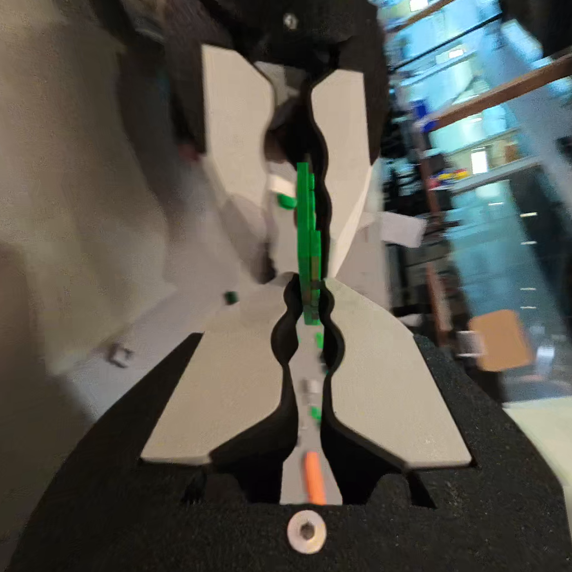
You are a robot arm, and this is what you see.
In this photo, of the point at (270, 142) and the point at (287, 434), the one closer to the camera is the point at (287, 434).
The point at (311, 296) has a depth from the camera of 12 cm.
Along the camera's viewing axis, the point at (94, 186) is 15 cm out.
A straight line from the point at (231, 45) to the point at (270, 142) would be 5 cm long.
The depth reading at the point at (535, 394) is 330 cm.
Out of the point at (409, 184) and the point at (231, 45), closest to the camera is the point at (231, 45).
